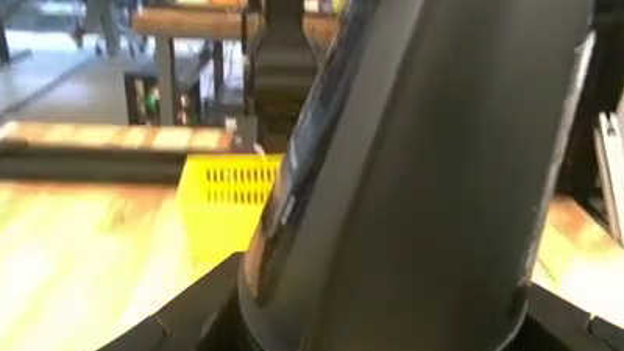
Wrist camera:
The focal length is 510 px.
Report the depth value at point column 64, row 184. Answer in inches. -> 23.0
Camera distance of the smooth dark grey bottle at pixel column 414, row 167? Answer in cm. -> 6.3
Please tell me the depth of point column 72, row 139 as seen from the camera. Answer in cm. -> 69.2
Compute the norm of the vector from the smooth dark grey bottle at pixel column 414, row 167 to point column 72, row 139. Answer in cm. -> 71.6
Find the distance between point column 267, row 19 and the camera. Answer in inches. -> 20.3
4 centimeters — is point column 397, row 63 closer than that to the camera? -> No.
